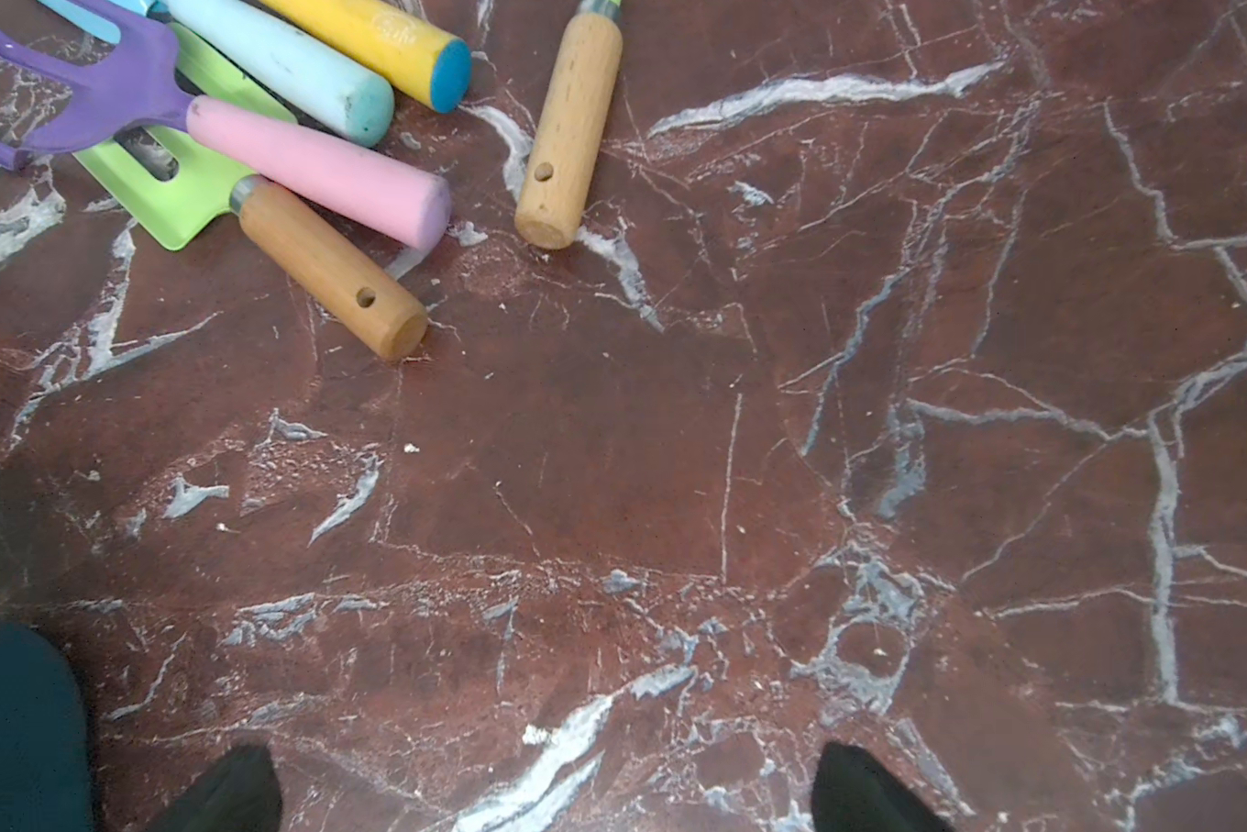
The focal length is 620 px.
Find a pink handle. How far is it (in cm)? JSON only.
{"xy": [394, 197], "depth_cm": 21.9}
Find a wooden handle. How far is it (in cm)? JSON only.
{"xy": [578, 98], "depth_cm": 22.1}
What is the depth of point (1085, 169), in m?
0.221
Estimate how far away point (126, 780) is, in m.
0.216
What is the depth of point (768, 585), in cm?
20.6
